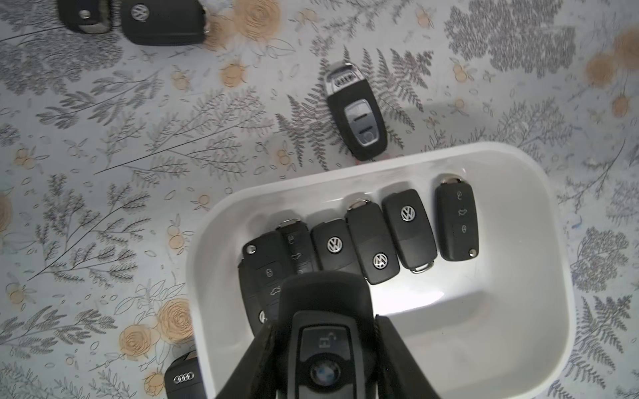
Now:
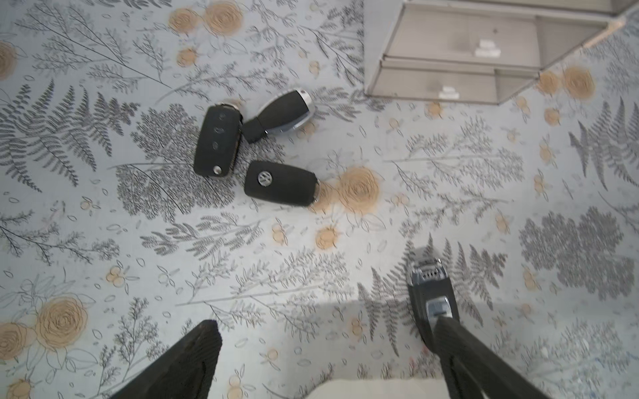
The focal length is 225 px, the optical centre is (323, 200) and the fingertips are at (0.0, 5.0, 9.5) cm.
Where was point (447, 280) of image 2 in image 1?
[366, 85]
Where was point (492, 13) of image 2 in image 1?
out of view
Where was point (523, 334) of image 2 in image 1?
[458, 129]
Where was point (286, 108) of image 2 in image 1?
out of view
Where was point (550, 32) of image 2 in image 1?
out of view
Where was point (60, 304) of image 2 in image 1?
out of view
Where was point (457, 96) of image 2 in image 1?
out of view
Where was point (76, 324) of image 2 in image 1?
[2, 211]
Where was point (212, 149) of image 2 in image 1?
out of view
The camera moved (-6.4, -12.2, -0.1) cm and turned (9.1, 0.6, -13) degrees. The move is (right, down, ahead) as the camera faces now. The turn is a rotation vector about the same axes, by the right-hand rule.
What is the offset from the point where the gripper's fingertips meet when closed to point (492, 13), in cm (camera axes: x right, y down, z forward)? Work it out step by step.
In image 1: out of view, so can't triangulate
Depth by eye ≈ 15.2 cm
Right of the camera ≈ 11.4 cm
Down from the camera ≈ -11.9 cm
Offset = (right, down, depth) - fingertips = (11.4, -11.9, 15.2) - (0.0, 5.0, 9.5) = (11.4, -16.9, 5.7) cm
Between the fingers? no
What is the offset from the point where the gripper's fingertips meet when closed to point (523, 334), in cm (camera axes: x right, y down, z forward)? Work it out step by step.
In image 1: (458, 129)
Lens distortion: small, but non-square pixels can throw off triangulation
Depth by eye ≈ 22.0 cm
Right of the camera ≈ 19.6 cm
Down from the camera ≈ 12.3 cm
Offset = (right, down, depth) - fingertips = (19.6, 12.3, 22.0) - (0.0, 5.0, 9.5) = (19.6, 7.3, 12.5) cm
Between the fingers? no
